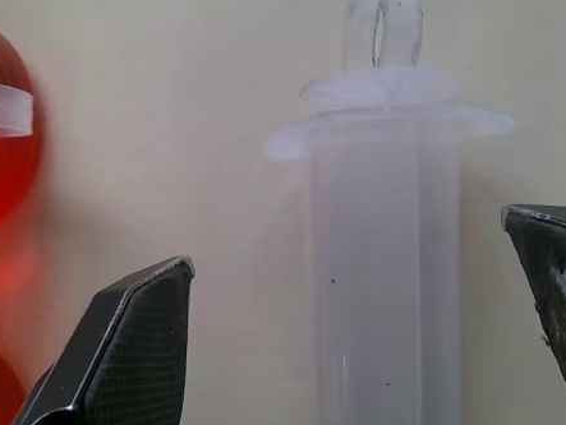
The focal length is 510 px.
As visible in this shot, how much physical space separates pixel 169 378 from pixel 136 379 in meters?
0.01

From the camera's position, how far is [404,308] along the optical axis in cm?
10.2

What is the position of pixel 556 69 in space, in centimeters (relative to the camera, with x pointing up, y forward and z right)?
(3.3, 11.5, 6.4)

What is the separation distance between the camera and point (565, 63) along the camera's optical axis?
0.12 meters

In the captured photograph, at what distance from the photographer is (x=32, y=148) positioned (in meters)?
0.17

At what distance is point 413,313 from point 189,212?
0.07 metres

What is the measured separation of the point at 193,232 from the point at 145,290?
0.222 feet

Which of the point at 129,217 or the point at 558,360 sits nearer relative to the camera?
the point at 558,360

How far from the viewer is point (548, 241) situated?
82mm

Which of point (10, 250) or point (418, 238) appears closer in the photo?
point (418, 238)

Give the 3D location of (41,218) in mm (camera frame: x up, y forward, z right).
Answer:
(-2, 171, -81)

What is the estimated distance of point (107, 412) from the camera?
6.5 cm

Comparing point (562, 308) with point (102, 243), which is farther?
point (102, 243)

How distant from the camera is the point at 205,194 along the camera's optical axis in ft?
0.49

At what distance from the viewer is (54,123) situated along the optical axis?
170 mm

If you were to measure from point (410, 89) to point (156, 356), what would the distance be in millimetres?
77

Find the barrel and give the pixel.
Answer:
(386,299)

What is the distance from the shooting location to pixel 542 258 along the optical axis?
0.08 meters
